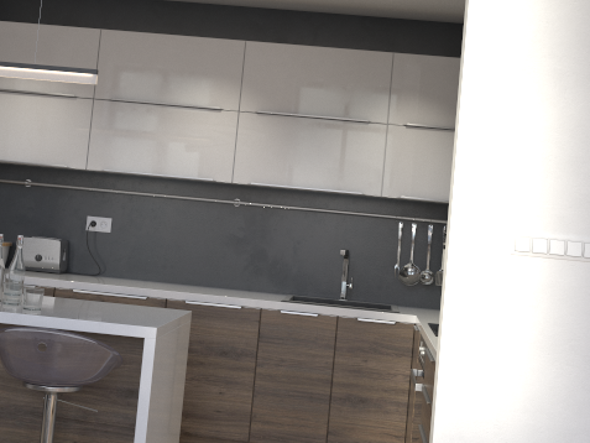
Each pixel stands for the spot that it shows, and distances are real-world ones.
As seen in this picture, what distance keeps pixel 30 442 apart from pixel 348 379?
78.1 inches

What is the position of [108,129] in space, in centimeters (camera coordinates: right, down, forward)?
(-104, -51, 609)

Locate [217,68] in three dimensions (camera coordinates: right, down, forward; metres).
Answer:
(-0.43, -0.85, 6.06)

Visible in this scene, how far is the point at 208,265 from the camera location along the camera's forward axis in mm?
6373

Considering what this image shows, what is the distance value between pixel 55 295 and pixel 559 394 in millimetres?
2935

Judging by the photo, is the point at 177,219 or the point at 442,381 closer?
the point at 442,381

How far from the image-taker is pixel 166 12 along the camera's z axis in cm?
640

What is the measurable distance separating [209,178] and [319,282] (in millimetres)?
892

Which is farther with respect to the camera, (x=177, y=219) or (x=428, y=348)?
(x=177, y=219)

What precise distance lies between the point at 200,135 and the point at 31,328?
2.50 meters

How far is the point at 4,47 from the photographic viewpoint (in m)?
6.13

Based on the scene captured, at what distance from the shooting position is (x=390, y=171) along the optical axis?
5.99 metres

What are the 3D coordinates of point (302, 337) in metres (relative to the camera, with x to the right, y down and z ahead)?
(0.04, 0.60, 5.74)

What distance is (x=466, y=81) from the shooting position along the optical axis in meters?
3.90

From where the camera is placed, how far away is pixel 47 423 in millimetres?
3920

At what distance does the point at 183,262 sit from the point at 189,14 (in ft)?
4.78

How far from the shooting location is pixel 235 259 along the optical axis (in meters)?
6.37

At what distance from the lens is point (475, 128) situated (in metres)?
3.90

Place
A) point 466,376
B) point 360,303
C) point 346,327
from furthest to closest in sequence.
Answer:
point 360,303 > point 346,327 > point 466,376

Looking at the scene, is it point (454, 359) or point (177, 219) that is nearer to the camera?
point (454, 359)

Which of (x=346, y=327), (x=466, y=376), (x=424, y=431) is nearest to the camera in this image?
(x=466, y=376)

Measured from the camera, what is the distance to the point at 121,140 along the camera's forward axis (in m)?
6.09

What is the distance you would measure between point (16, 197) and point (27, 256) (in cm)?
41
